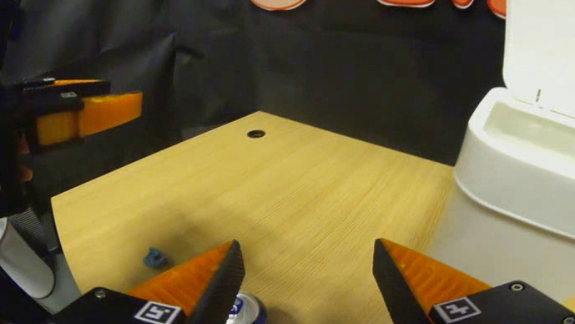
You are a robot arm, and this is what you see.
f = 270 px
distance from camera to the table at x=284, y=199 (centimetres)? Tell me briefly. 47.0cm or so.
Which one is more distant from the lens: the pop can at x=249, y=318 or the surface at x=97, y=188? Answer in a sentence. The surface at x=97, y=188 is further.
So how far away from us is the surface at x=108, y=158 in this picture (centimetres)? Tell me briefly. Approximately 89.0cm.
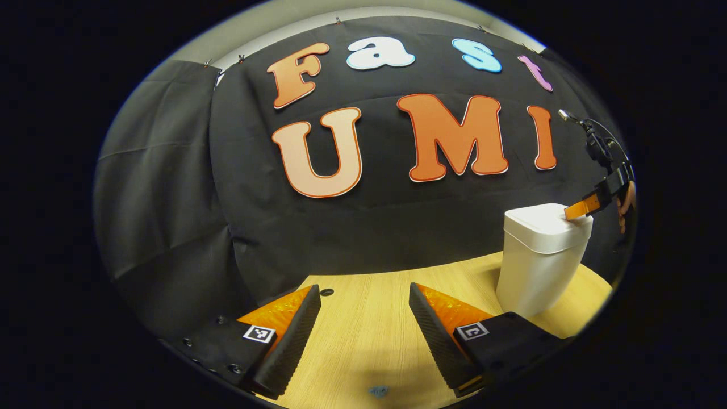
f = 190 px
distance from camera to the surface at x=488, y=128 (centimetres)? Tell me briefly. 46.0cm or so.
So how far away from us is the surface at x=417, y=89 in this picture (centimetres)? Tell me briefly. Approximately 49.0cm.
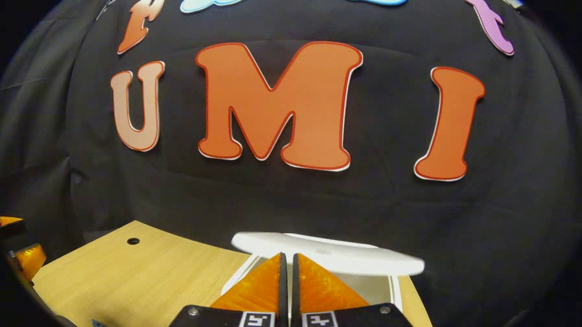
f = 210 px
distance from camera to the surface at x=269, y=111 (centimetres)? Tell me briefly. 41.9cm or so.
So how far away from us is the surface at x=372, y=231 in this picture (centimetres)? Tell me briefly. Approximately 49.2cm.
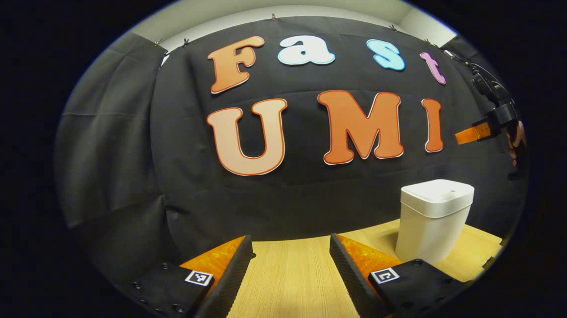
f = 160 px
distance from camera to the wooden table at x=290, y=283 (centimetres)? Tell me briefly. 35.5cm or so.
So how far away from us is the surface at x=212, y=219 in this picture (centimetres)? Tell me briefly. Approximately 70.5cm.
